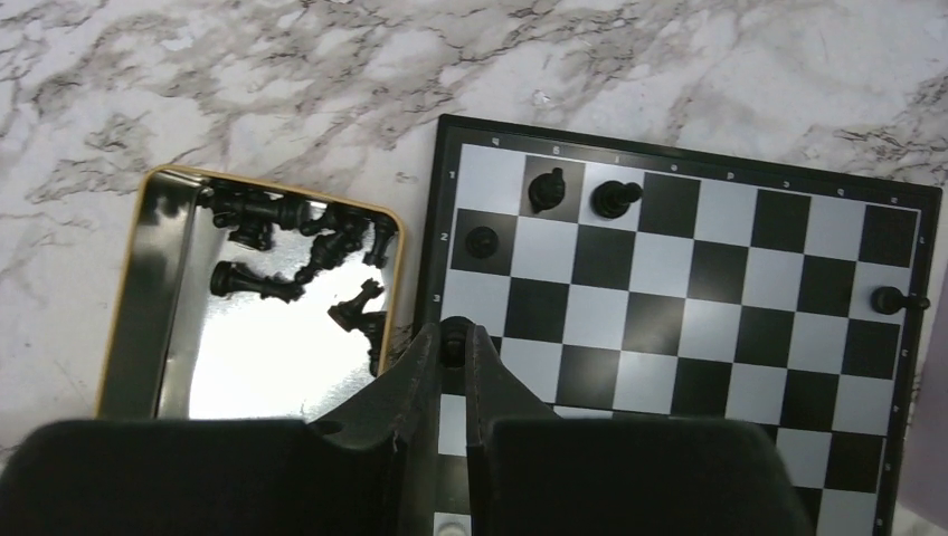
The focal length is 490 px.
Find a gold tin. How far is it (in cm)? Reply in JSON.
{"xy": [135, 324], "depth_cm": 22.1}
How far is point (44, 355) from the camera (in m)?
0.253
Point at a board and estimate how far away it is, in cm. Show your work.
Location: (716, 257)
Opposite edges: (418, 291), (912, 366)
Apparent size = √((912 - 418)² + (366 - 291)²) = 500 px
Real size ≈ 27.8 cm
Distance = focal length × real size / apparent size = 490 × 27.8 / 500 = 27.2 cm
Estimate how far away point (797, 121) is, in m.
0.275
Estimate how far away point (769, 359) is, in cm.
26.2
